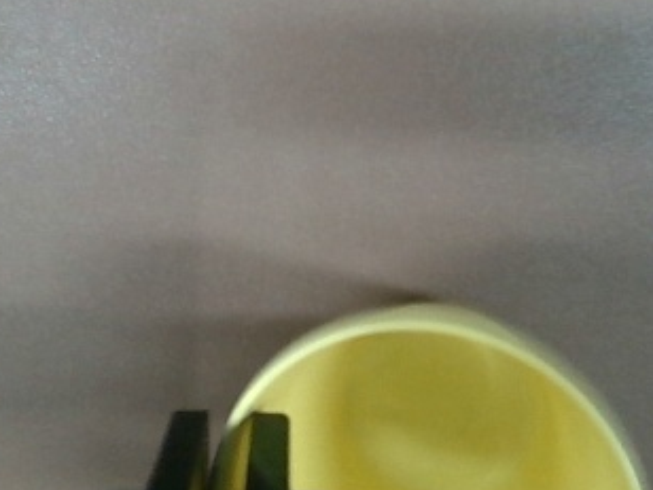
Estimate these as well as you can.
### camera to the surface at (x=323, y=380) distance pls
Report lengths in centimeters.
22.1 centimeters

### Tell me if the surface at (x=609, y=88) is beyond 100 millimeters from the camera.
yes

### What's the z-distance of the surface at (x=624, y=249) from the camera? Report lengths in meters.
0.227 meters

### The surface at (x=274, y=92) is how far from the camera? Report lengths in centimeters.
21.3 centimeters

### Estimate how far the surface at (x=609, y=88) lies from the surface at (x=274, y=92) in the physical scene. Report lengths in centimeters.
8.8 centimeters

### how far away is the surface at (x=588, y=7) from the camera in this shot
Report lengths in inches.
8.4 inches

